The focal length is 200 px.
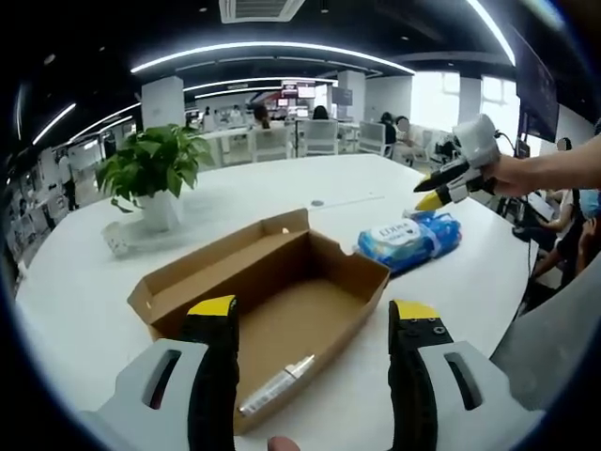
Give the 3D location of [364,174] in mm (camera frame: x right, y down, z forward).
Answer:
(256, -201, 876)

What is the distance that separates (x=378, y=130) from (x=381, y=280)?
3.02 m

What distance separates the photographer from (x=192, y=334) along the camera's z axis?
6.6 cm

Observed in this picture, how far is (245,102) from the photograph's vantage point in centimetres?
550.2

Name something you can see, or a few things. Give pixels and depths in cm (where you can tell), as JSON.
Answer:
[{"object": "small white tube", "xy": [278, 381], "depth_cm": 16.9}, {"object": "potted green plant", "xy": [155, 169], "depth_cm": 36.9}, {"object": "small white cup", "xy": [119, 240]}, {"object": "brown cardboard shoe box", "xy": [282, 301], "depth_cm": 30.6}]

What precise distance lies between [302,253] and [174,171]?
34.7 cm

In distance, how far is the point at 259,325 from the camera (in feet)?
0.86

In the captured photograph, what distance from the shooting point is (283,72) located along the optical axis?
16.825 feet

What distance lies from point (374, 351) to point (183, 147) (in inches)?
24.54

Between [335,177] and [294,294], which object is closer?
[294,294]

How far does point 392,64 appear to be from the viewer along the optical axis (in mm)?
3990

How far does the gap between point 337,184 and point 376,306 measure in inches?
21.64

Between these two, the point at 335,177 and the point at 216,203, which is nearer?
the point at 216,203

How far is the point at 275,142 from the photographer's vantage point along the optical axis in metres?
2.31

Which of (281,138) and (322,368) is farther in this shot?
(281,138)

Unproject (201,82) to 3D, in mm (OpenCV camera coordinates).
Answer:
(-3353, -4232, 4456)

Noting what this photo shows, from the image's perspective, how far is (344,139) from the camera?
3975 millimetres

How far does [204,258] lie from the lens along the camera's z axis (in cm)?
35.0
